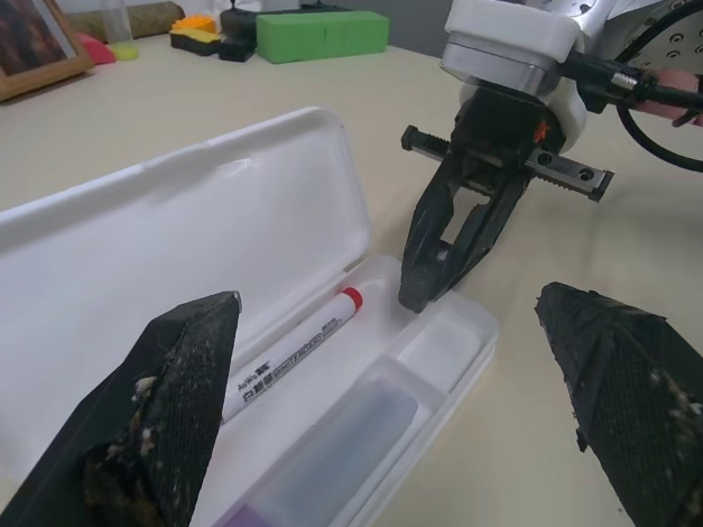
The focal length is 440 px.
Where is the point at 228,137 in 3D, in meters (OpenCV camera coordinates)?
(-0.054, -0.055, 0.194)

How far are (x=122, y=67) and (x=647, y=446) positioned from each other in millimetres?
638

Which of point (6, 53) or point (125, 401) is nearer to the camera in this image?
point (125, 401)

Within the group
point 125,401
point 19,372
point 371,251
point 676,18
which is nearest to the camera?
point 125,401

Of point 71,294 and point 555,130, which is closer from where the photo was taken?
point 71,294

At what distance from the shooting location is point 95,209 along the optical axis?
16.0 cm

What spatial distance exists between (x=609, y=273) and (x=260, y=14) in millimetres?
588

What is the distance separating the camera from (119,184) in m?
0.163

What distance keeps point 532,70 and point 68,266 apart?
0.577 feet

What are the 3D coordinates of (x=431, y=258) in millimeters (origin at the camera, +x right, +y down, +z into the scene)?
(40, -2, 220)

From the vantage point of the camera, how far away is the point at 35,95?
45.2cm

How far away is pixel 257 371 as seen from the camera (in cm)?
20.6

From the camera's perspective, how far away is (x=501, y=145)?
205 mm

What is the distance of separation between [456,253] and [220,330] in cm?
15.0

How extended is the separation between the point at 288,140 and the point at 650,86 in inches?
6.02

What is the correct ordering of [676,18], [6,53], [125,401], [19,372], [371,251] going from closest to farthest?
[125,401] < [19,372] < [676,18] < [371,251] < [6,53]

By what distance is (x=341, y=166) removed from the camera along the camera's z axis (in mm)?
251

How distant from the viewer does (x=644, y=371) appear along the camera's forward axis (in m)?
0.066

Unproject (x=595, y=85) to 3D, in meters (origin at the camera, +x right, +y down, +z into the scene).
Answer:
(0.086, -0.062, 0.153)

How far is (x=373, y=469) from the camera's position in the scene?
17.9 cm

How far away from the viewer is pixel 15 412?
0.151m

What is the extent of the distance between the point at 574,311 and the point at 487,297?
0.589ft

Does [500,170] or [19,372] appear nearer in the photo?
[19,372]
